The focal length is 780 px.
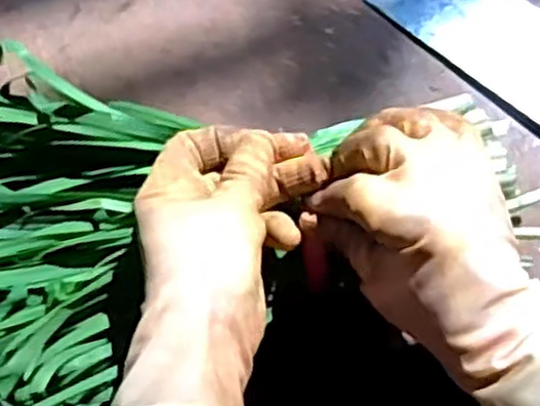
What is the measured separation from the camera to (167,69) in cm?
54.2

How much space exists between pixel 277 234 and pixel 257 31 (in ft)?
0.669

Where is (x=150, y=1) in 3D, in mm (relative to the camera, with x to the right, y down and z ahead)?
(-86, -144, 563)

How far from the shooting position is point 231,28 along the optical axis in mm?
549

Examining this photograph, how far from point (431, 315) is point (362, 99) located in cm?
20.6

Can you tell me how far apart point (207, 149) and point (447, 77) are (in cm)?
20.0

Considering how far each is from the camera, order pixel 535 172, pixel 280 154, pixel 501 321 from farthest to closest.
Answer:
pixel 535 172 > pixel 280 154 > pixel 501 321

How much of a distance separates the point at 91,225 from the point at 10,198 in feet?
0.159

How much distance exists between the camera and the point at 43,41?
0.553m

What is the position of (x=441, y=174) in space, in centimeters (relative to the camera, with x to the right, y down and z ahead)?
(8.2, -1.3, 37.0)

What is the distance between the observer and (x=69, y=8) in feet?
1.852

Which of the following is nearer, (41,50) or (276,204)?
(276,204)

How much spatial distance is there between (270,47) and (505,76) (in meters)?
0.161

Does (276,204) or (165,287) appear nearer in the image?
(165,287)

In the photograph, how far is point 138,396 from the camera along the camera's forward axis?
330mm

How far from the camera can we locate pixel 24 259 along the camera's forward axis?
46.0 centimetres

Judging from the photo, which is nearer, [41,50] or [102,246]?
[102,246]

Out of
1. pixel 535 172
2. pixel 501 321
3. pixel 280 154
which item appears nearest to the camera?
pixel 501 321

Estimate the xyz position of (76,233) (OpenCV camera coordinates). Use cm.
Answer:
(-11.1, 1.7, 45.5)

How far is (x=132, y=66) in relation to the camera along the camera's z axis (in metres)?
0.547

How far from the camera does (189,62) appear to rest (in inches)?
21.34

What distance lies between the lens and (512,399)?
352 millimetres

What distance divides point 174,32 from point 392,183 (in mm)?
250
